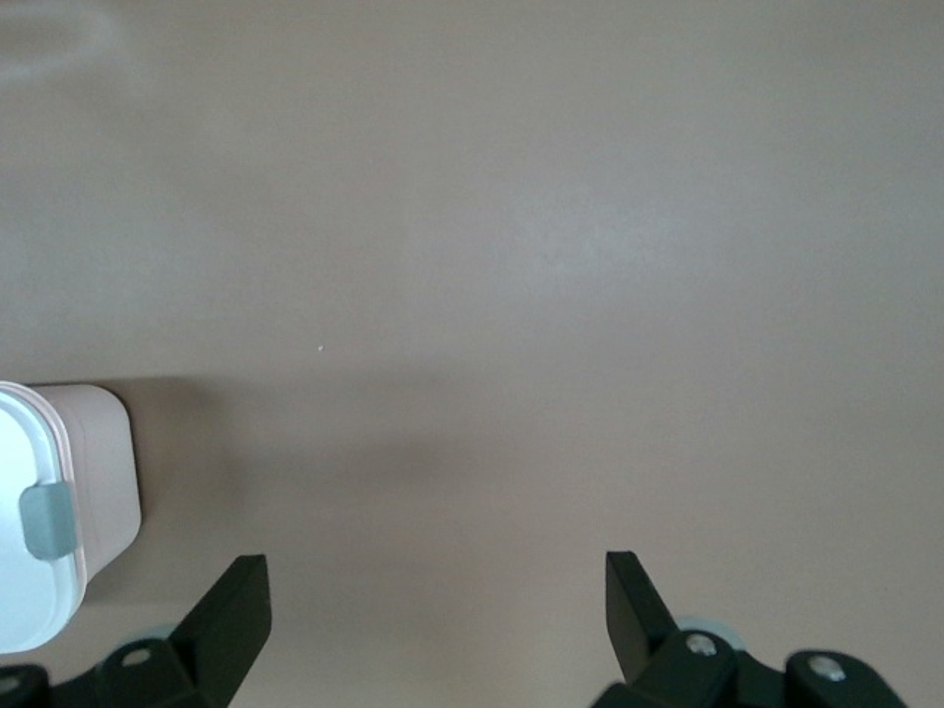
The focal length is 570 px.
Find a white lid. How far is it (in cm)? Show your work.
Location: (40, 581)
Endpoints: (42, 415), (42, 643)
Apparent size = 643 − 415 = 228 px
Physical size ≈ 20.7 cm
Depth = focal length × physical size / apparent size = 570 × 20.7 / 228 = 51.8 cm
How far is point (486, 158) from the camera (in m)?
0.601
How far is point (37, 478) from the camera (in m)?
0.489
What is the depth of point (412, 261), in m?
0.615
